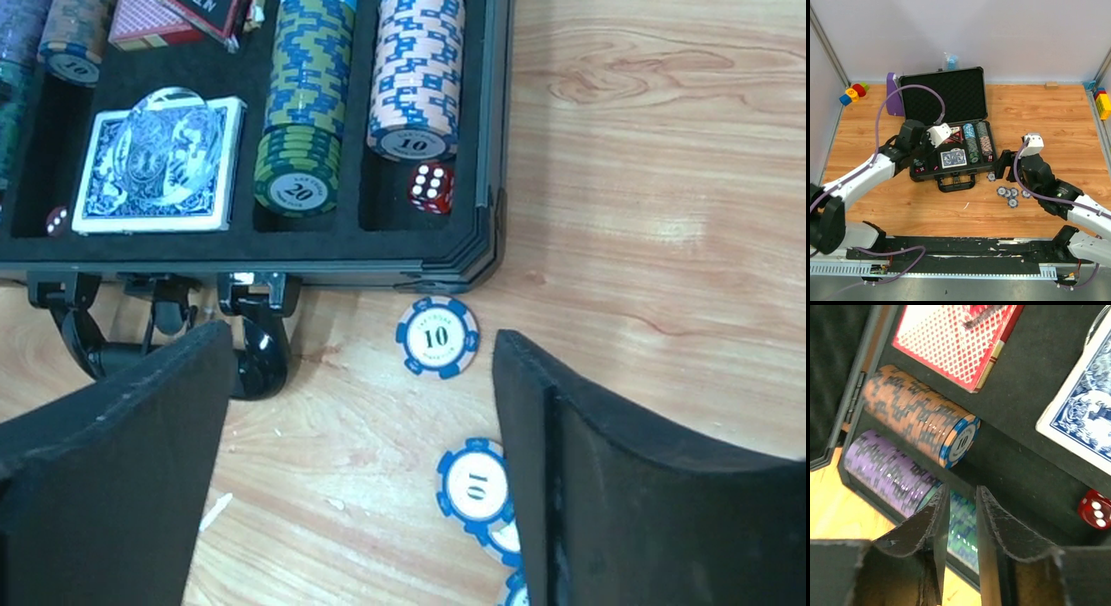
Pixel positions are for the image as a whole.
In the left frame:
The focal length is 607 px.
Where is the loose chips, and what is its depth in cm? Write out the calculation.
Location: (439, 335)
Endpoints: (395, 328), (479, 344)
Size in pixels = sqrt((479 - 395)^2 + (344 - 328)^2) = 86 px
True size ≈ 4.1 cm
Depth = focal length * true size / size in pixels = 607 * 4.1 / 86 = 28.9 cm
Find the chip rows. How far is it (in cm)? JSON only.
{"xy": [306, 69], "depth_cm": 26.8}
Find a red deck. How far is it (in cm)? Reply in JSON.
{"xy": [163, 5], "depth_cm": 31.7}
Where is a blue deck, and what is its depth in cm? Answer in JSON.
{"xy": [160, 166], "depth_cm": 28.9}
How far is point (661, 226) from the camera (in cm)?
26.8
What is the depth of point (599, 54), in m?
0.298
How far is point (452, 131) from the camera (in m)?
0.252
